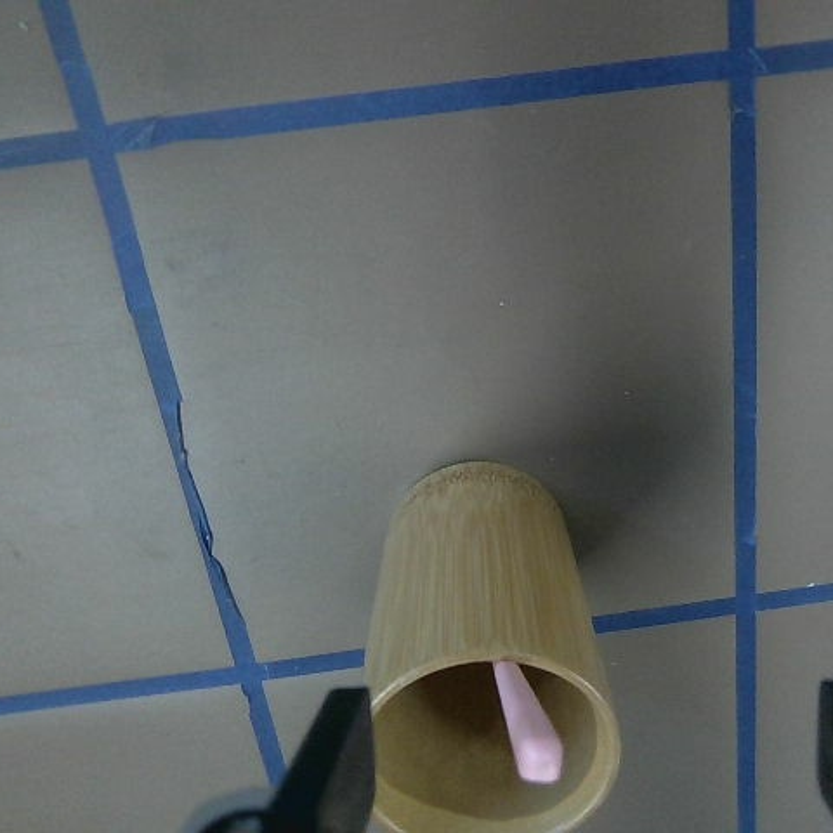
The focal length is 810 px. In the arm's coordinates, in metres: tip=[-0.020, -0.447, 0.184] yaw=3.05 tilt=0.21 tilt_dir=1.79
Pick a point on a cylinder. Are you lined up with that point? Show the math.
Cylinder: at (479, 585)
Going straight down, the gripper lands at: (528, 414)
Error right in the image ≈ -0.023 m
Error up in the image ≈ -0.028 m
Image right, in the arm's axes = (cos(yaw), sin(yaw)) = (cos(3.05), sin(3.05)) = (-0.996, 0.091)
Image up, in the arm's axes = (-sin(yaw), cos(yaw)) = (-0.091, -0.996)
Move = error right * image right + error up * image up = -0.023 * (-0.996, 0.091) + (-0.028) * (-0.091, -0.996) = (0.025, 0.026) m
Goal = tip + move = (-0.020, -0.447) + (0.025, 0.026) = (0.005, -0.421) m
Distance to move = sqrt(0.025^2 + 0.026^2) = 0.036 m
Lined up (within 0.02 m)? 0.036 >= 0.02, so no
